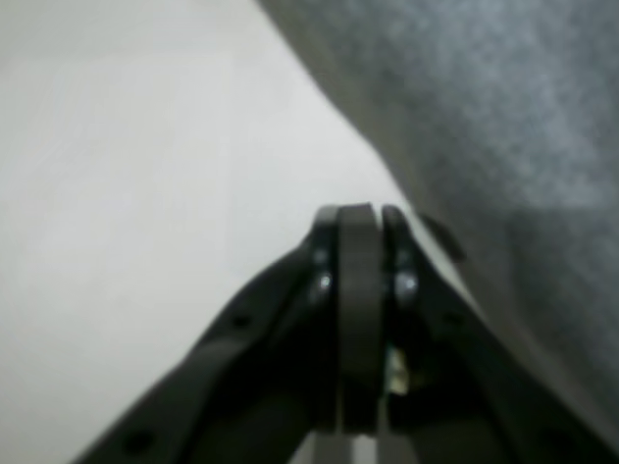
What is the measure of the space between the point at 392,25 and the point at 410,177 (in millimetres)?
32

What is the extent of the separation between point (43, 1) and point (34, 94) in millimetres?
21

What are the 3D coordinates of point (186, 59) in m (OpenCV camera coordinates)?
(-0.027, -0.039, 0.123)

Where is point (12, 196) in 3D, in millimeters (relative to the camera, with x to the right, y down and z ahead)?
(-68, -8, 129)

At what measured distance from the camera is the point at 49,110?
0.127 m

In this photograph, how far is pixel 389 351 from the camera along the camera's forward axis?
3.77 inches

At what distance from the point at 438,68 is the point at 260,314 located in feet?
0.210

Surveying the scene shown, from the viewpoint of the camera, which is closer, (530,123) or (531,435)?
(531,435)

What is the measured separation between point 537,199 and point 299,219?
5.3 centimetres

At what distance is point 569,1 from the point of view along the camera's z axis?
11.0 centimetres

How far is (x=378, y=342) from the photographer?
9.4cm

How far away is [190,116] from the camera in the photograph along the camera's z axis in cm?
12.4

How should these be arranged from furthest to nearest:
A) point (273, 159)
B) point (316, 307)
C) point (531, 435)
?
point (273, 159) → point (316, 307) → point (531, 435)

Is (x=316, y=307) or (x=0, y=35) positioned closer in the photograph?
(x=316, y=307)

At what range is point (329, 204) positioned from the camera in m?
0.123

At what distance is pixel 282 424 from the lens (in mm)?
88

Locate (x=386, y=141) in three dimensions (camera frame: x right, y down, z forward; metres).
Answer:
(0.017, -0.020, 0.119)

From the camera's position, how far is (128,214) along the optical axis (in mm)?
126

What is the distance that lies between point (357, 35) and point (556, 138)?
48mm

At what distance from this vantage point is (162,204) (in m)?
0.126

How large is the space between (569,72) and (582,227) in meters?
0.033

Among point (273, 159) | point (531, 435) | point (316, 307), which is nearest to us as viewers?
point (531, 435)

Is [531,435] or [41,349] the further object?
[41,349]
